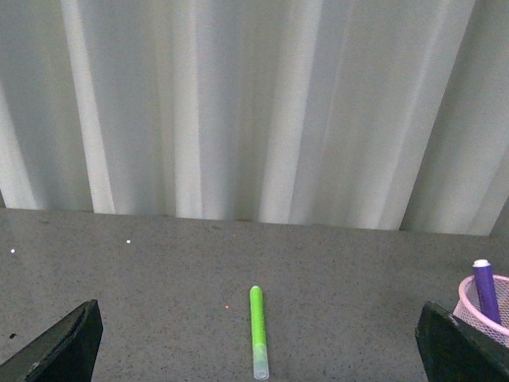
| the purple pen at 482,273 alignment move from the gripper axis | Right: 25.6cm, down: 15.9cm |
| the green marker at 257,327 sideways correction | Right: 3.5cm |
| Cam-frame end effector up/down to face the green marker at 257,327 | Down |
